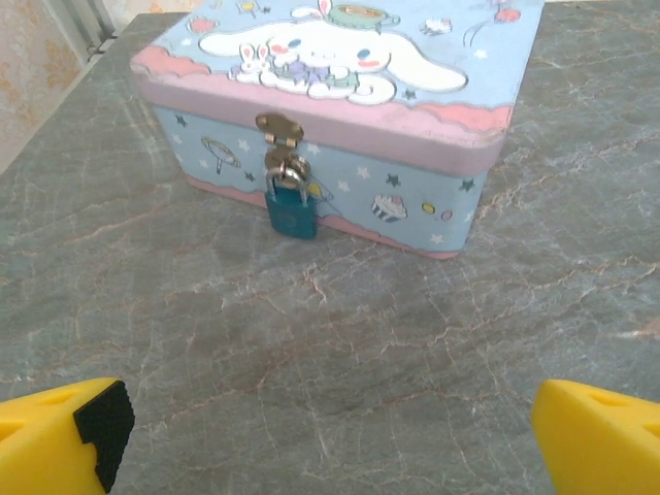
**The bright steel-coloured shackle at x=290, y=172 and the tin at x=433, y=180: distance? Roughly is fine. Write numbers in words.**
six centimetres

**How far off is the spot at pixel x=298, y=91 from whoever took this picture? Roughly is fine. Write numbers in words.**
seventeen centimetres

**So how far away from us is the spot at pixel x=254, y=137 in this picture? Roughly is fine. Write numbers in words.**
nineteen centimetres

**what depth is the bright steel-coloured shackle at x=290, y=172 at
Roughly is fine. Write numbers in words.**
eighteen centimetres

